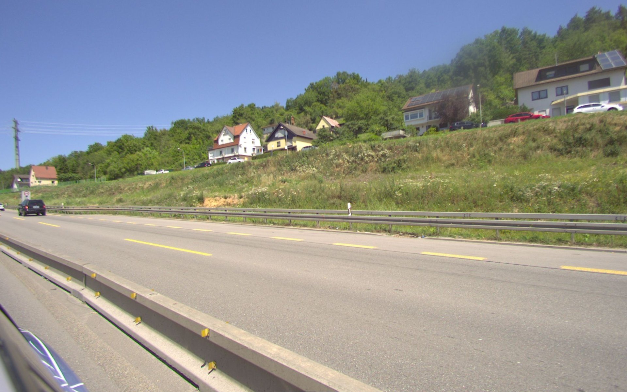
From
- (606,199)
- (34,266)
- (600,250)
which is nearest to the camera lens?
(34,266)

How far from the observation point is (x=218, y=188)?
4673cm

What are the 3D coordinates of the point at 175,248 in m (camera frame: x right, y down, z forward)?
(-4.27, 1.67, 10.44)

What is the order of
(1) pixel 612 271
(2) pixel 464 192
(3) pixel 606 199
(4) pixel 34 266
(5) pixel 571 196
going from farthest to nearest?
(2) pixel 464 192 > (5) pixel 571 196 > (3) pixel 606 199 > (4) pixel 34 266 > (1) pixel 612 271

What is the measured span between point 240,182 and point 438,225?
37.3 m

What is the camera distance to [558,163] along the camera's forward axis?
2649 cm

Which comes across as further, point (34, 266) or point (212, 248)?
point (212, 248)

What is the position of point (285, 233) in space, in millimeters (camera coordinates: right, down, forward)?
(-1021, 1675, 14691)

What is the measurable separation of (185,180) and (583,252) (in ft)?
204

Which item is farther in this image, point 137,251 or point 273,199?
point 273,199

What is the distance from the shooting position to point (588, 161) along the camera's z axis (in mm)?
25638

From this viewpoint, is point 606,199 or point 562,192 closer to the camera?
point 606,199

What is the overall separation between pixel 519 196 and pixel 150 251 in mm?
15127

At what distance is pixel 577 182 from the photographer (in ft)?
46.3

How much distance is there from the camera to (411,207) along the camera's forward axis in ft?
56.9

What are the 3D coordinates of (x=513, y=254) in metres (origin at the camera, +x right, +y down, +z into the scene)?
(5.15, 1.46, 8.18)

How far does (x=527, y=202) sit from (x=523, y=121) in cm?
2919

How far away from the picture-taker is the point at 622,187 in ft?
39.7

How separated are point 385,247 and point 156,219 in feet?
72.8

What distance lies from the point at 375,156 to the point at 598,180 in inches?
1014

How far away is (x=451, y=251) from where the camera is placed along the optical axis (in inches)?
350

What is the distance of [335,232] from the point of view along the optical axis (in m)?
14.4

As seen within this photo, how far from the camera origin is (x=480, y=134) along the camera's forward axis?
34.3m
